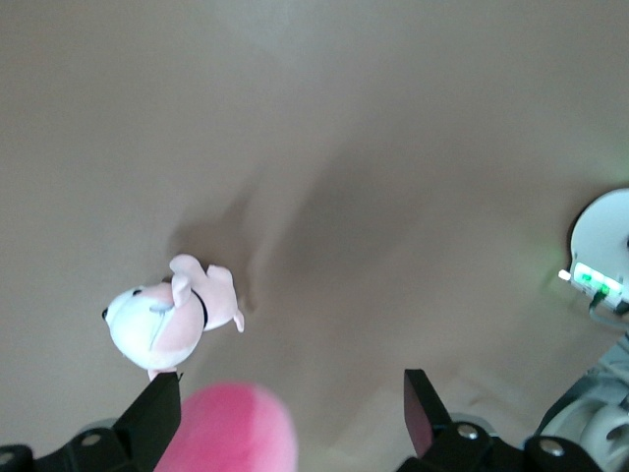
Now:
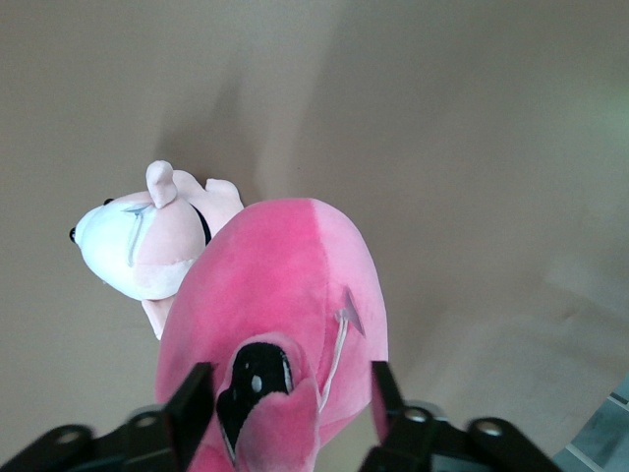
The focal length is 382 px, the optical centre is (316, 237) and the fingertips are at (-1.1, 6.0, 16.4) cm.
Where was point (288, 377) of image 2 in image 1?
out of view
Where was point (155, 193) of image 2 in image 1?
[177, 298]
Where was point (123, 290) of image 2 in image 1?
[137, 362]
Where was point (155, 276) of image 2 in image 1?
[165, 358]
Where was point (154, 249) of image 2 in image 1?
[169, 339]
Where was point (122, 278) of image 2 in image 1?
[140, 357]
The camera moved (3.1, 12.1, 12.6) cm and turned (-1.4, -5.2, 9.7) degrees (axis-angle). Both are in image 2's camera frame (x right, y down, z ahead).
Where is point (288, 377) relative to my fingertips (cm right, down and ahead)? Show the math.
Same point in image 1: out of view, so can't triangulate
Depth by eye ≈ 13.4 cm
Right of the camera = (x - centre x) × depth / focal length = (288 - 316) × 13.4 / 382 = -1.0 cm
Down from the camera = (y - centre y) × depth / focal length = (377 - 237) × 13.4 / 382 = 4.9 cm
Offset = (right, down, depth) - fingertips = (-1.0, 4.9, 13.4) - (-1.1, 6.0, 16.4) = (0.1, -1.1, -3.0) cm
Between the fingers? maybe
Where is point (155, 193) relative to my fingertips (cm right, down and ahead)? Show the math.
Same point in image 1: (177, 298)
Lens distortion: small
With the camera's turn undone = (177, 298) rotated by (1.4, 5.2, -9.7) degrees = (226, 306)
Parallax in y = 306 - 193 = 113 px
Pixels from centre = 306 - 237 = 69 px
Depth = (focal length × move down - pixels from centre × move ahead) / parallax = (382 × 12.1 - 69 × 12.6) / 113 = (4622.2 - 869.4) / 113 = 3752.8 / 113 = 33.2 cm
Right of the camera = (x - centre x) × depth / focal length = (155 - 316) × 33.2 / 382 = -14.0 cm
Down from the camera = (y - centre y) × depth / focal length = (193 - 237) × 33.2 / 382 = -3.8 cm
Offset = (right, down, depth) - fingertips = (-14.0, -3.8, 33.2) - (-1.1, 6.0, 16.4) = (-12.9, -9.8, 16.8) cm
Between the fingers? no
